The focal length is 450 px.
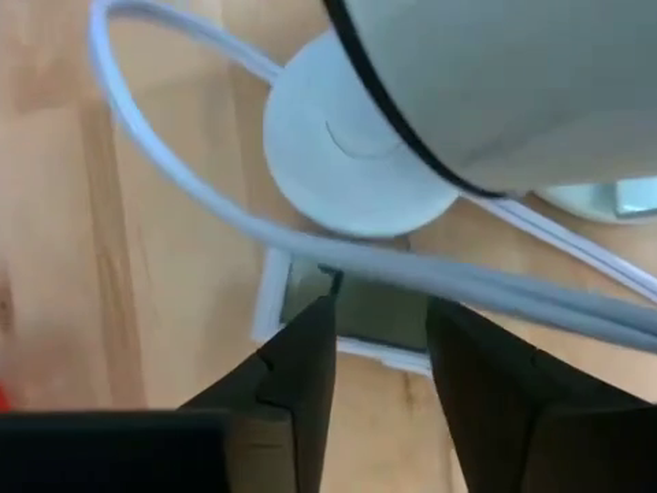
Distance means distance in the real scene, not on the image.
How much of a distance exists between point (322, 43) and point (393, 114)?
7.9 centimetres

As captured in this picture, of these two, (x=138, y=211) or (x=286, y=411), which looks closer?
(x=286, y=411)

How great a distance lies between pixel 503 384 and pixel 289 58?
0.420 ft

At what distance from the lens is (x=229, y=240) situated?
154 millimetres

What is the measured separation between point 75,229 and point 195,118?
0.057 meters

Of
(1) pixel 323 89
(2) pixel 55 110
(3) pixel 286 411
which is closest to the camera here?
(3) pixel 286 411

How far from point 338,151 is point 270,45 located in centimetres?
4.9

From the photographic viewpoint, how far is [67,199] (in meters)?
0.160

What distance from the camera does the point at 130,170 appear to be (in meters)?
0.158

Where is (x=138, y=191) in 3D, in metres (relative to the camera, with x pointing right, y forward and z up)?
(-0.066, 0.157, 0.019)

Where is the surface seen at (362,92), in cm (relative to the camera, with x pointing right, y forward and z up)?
(1.1, 13.7, 4.8)

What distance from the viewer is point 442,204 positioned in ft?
0.440

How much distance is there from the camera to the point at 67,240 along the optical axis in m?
0.159

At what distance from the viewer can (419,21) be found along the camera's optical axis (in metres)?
0.062

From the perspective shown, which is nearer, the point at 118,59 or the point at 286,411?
the point at 286,411

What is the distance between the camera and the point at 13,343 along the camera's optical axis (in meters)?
0.161

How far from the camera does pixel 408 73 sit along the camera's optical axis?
0.068m
